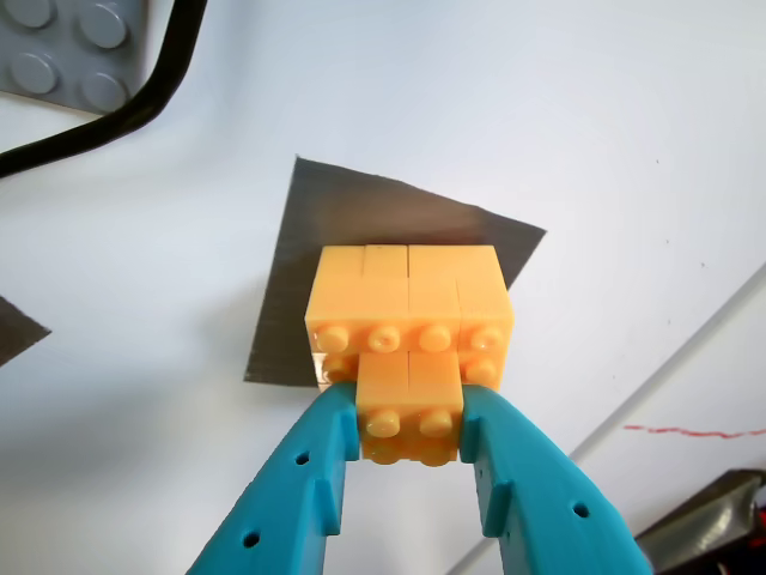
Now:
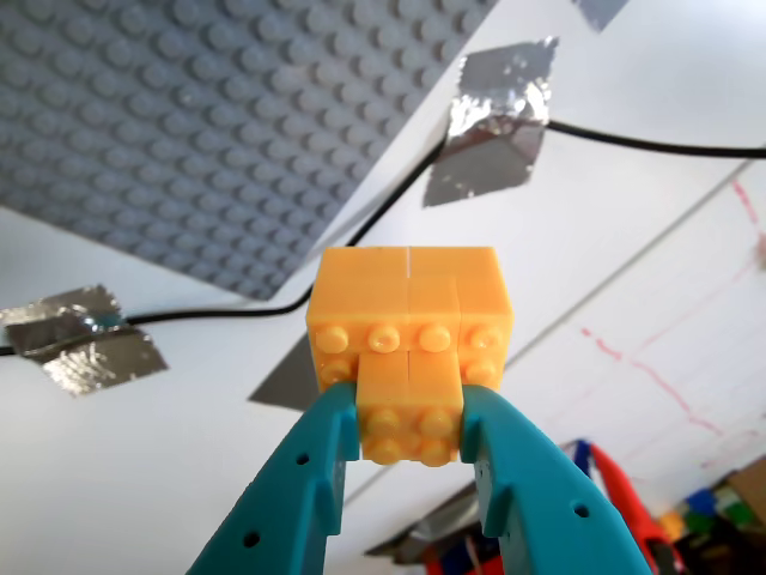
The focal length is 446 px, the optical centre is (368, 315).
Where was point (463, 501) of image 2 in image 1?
[703, 508]
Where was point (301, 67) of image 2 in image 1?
out of view
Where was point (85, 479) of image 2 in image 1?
[66, 526]
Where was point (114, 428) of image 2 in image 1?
[47, 448]
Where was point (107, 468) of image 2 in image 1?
[86, 509]
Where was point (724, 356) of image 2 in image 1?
out of view
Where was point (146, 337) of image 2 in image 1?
out of view
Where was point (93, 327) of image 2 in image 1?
out of view
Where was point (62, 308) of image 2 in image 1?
out of view
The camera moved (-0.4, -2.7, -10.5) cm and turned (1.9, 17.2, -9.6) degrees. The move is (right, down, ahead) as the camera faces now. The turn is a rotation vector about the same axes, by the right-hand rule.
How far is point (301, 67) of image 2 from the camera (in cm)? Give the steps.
Same point in image 1: out of view, so can't triangulate
Estimated depth ≈ 11.6 cm
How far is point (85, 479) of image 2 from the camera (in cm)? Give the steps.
Same point in image 1: (66, 526)
Lens distortion: small
With the camera's turn undone = (66, 526) rotated by (-1.9, -17.2, 9.6) degrees = (-249, 534)
Disparity in x = -249 − 85 = -334 px
Pixels from centre = -249 − 368 = -617 px
Depth = (focal length × move right − pixels from centre × move ahead) ÷ disparity = (446 × (-0.4) − (-617) × (-10.5)) ÷ (-334) = (-178.4 − 6478.5) ÷ (-334) = -6656.9 ÷ (-334) = 19.9 cm
